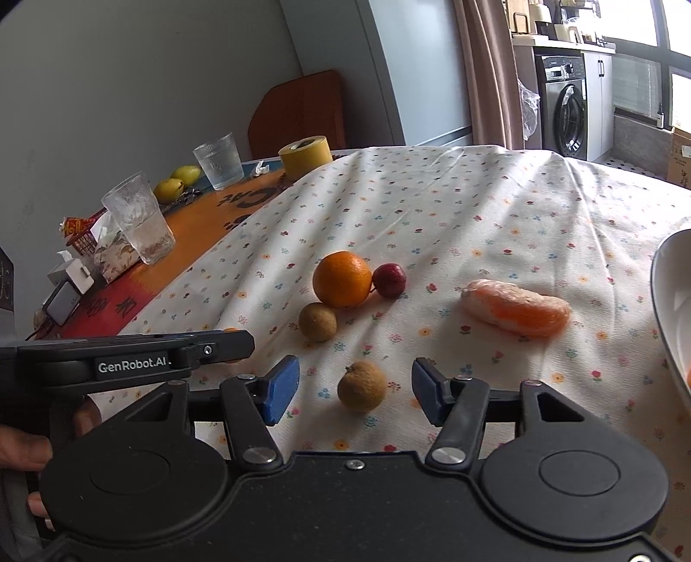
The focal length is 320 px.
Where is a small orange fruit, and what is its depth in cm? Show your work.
Location: (341, 279)
Edge pixels: (312, 279), (372, 279)
Size in the image = 372 − 312 = 60 px
Actual size ≈ 4.1 cm
Distance from the camera = focal length × actual size ÷ size in the image = 320 × 4.1 ÷ 60 = 21.9 cm
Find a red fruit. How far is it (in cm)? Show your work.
Location: (387, 278)
Edge pixels: (389, 263), (389, 298)
Size in the image = 298 − 263 = 35 px
Actual size ≈ 2.5 cm
Distance from the camera = focal length × actual size ÷ size in the image = 320 × 2.5 ÷ 35 = 22.9 cm
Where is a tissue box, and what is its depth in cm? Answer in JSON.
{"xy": [113, 258], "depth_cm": 40.9}
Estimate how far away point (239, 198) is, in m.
0.510
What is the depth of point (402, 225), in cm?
30.5
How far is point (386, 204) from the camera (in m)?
0.347
